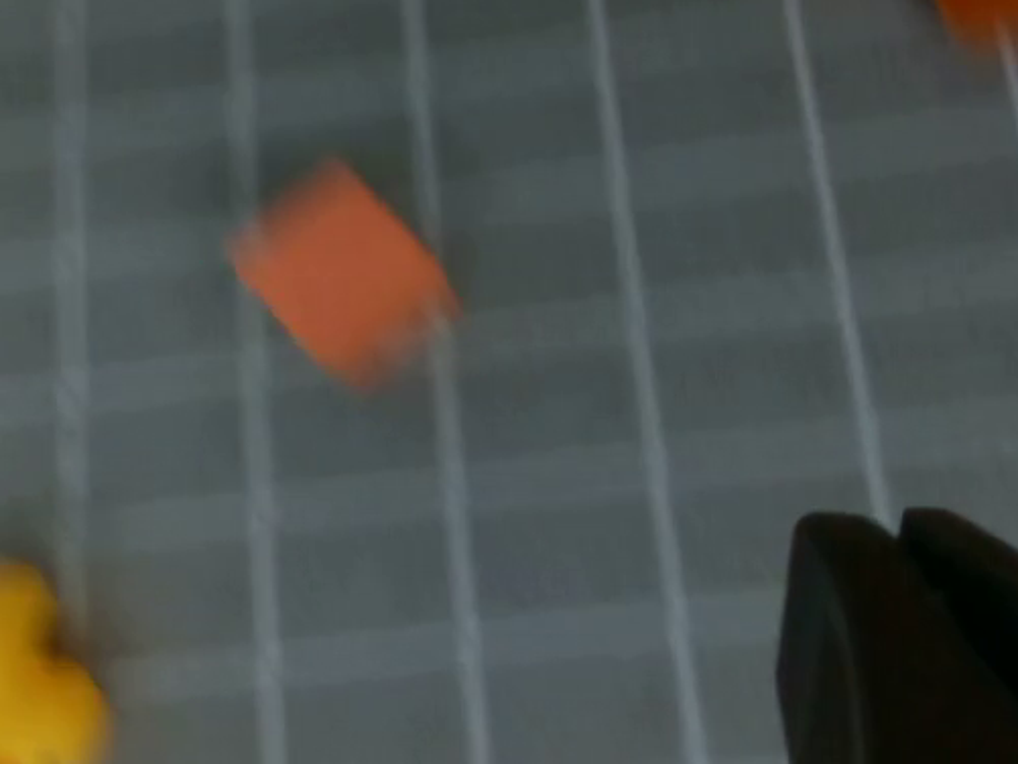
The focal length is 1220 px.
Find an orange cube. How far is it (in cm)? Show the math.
Location: (330, 261)
Opposite edges: (287, 326), (402, 223)
Apparent span = sqrt((402 - 287)^2 + (326 - 223)^2) = 154 px
Real span: about 3.6 cm
Distance from the camera = focal length * real span / apparent span = 1220 * 3.6 / 154 = 28.5 cm
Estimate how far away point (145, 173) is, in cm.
33.7
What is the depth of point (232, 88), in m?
0.339
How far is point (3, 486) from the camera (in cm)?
32.2
